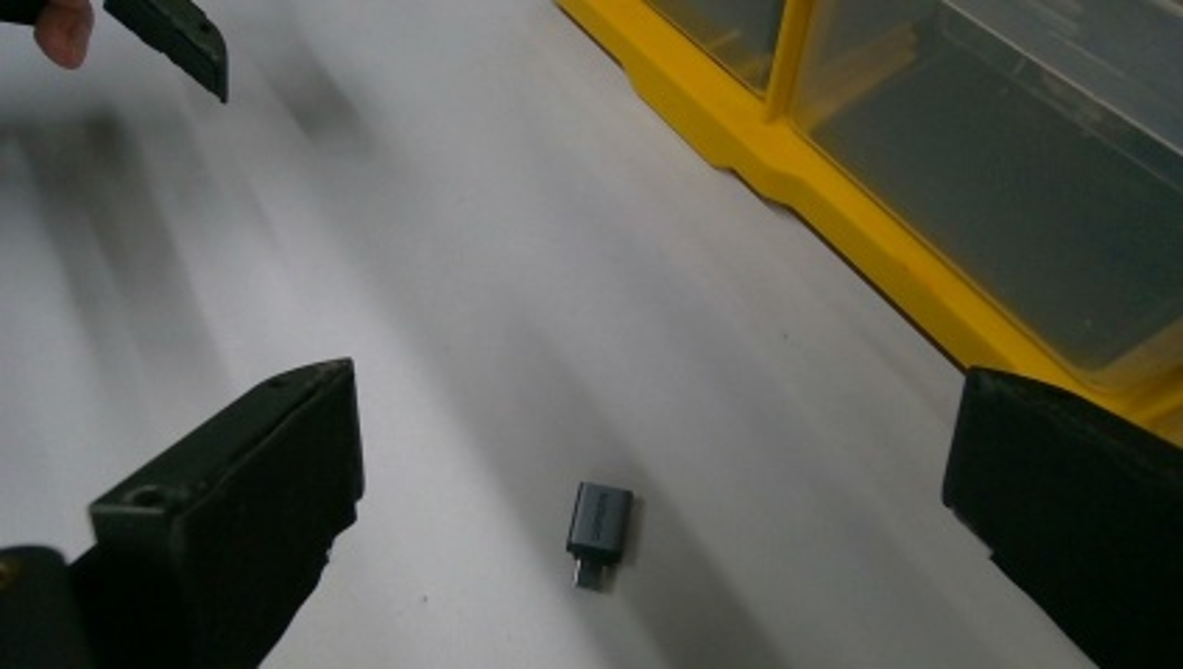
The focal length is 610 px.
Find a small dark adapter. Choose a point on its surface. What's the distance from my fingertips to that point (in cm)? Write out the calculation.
Where the fingertips would meet: pixel (638, 369), depth ≈ 11.2 cm
Small dark adapter: pixel (598, 533), depth ≈ 15.7 cm
Ahead = object depth - fingertip depth = 15.7 - 11.2 = 4.5 cm
Right of the fingertips ≈ -0.7 cm
Down from the fingertips ≈ 4.5 cm
Distance = √(ahead² + right² + down²) = √(4.5² + (-0.7)² + 4.5²) = 6.4 cm
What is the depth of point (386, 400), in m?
0.189
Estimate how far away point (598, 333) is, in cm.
19.2
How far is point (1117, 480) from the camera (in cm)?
6.6
